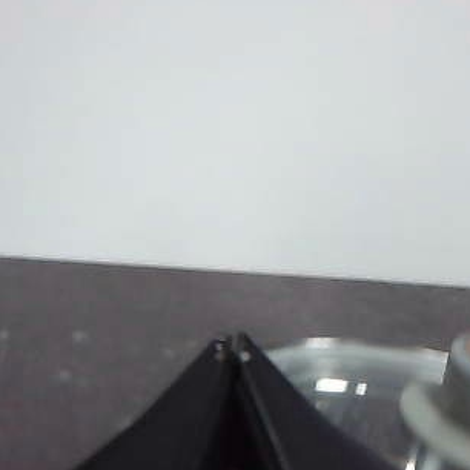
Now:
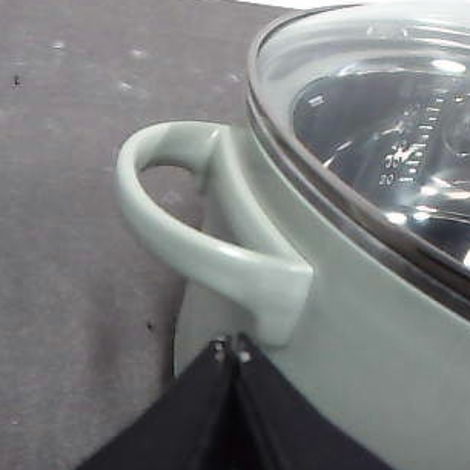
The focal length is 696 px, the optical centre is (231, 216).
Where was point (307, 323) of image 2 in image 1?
out of view
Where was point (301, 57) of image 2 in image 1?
hidden
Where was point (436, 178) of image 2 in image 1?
out of view
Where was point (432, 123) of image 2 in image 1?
hidden
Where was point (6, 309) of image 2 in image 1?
out of view
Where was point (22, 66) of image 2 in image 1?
out of view
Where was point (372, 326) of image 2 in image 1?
out of view
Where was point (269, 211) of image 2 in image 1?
out of view
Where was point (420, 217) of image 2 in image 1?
out of view
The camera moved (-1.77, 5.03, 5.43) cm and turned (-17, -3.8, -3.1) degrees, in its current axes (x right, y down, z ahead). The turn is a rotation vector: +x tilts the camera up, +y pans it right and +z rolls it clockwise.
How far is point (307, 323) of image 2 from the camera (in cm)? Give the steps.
Same point in image 1: out of view, so can't triangulate
Depth by eye ~ 15.9 cm
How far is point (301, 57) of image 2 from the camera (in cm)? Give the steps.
Same point in image 1: hidden, so can't triangulate
Depth by eye ~ 24.7 cm
